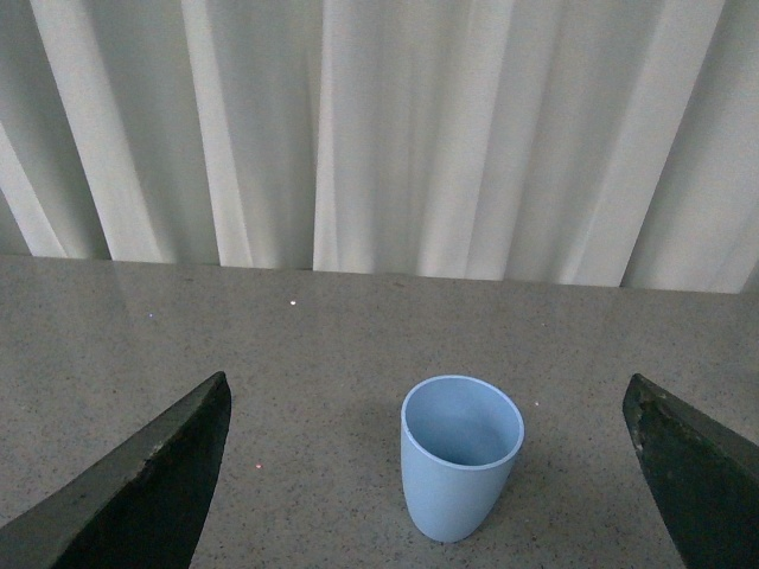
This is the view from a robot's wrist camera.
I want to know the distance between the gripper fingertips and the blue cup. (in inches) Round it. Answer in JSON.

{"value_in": 11}

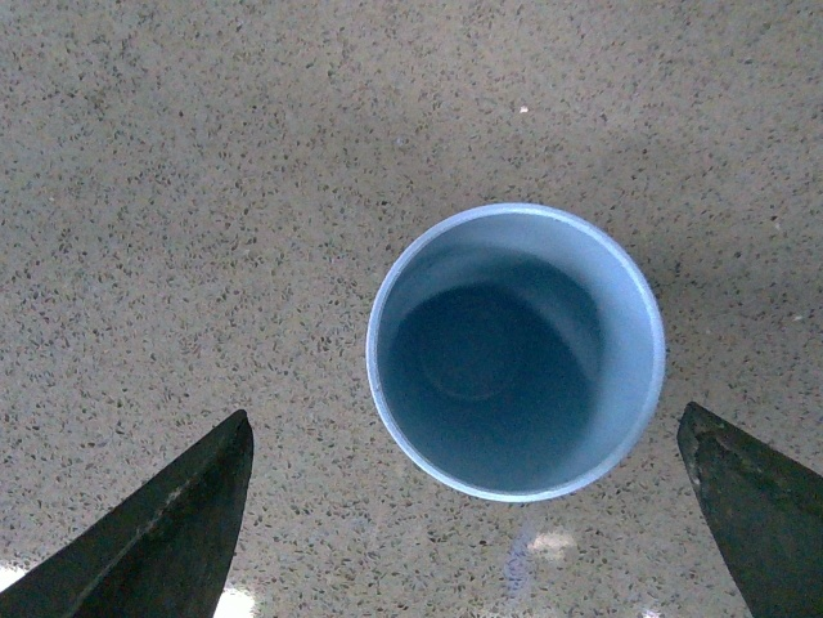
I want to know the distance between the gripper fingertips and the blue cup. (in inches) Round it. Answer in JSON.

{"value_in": 6}

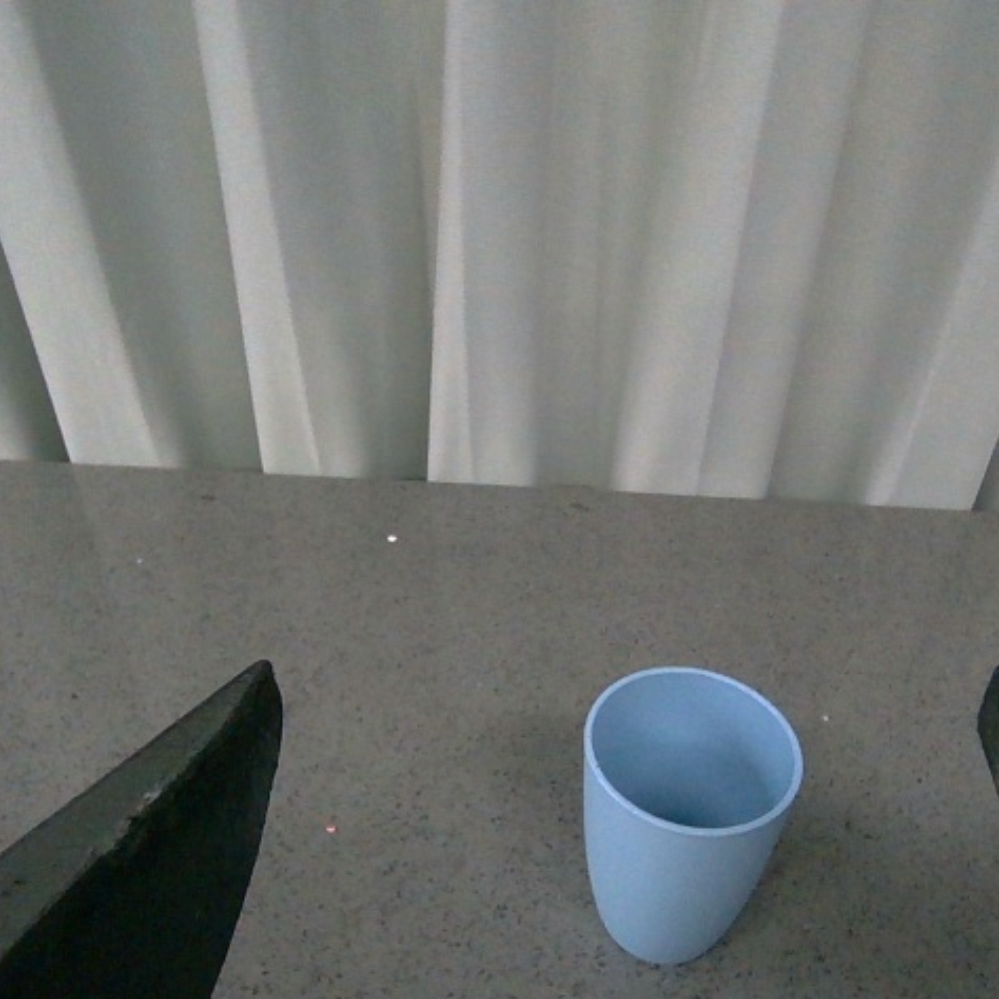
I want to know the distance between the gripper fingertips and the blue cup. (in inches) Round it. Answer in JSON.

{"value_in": 11}

